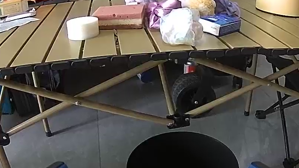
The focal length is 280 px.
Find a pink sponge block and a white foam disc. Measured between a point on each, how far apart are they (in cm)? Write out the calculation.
Pink sponge block: pixel (122, 17), depth ~ 52.3 cm
White foam disc: pixel (83, 28), depth ~ 47.8 cm
Offset in the image plane ~ 7.2 cm
Depth offset = 52.3 - 47.8 = 4.5 cm
Straight-line distance = sqrt(offset in the image plane**2 + depth offset**2) = sqrt(7.2**2 + 4.5**2) = 8.5 cm
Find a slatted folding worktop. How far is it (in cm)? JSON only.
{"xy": [291, 36], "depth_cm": 51.2}
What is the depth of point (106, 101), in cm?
126.2
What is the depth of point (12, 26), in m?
0.615
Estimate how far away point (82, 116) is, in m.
1.156
